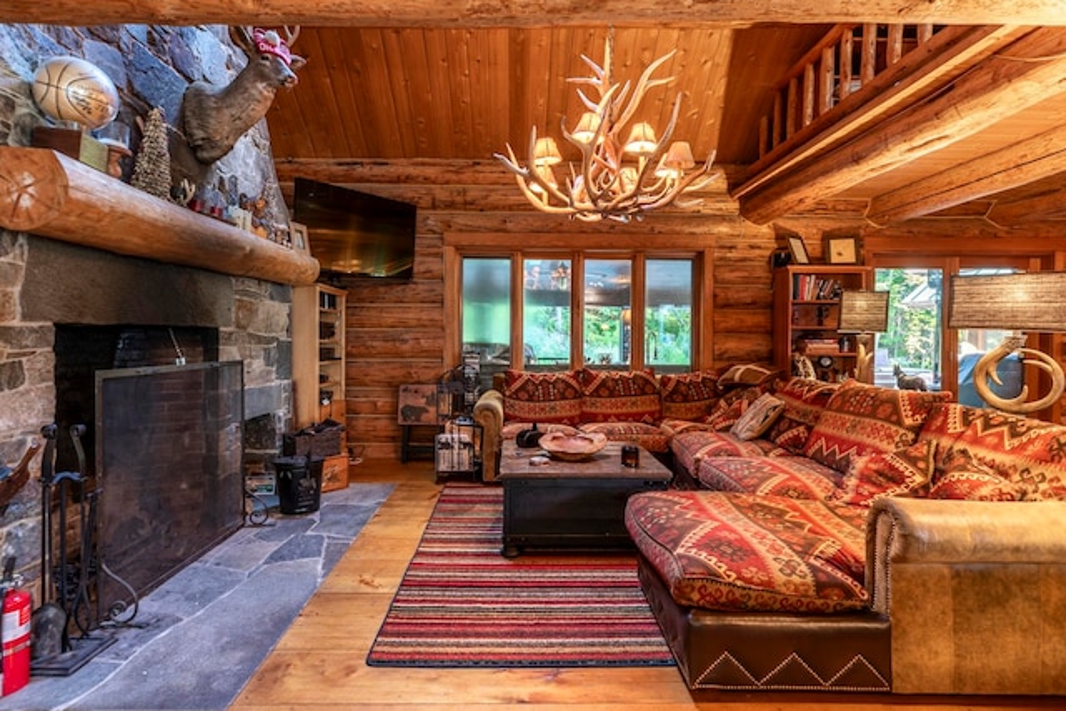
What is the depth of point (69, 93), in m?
2.035
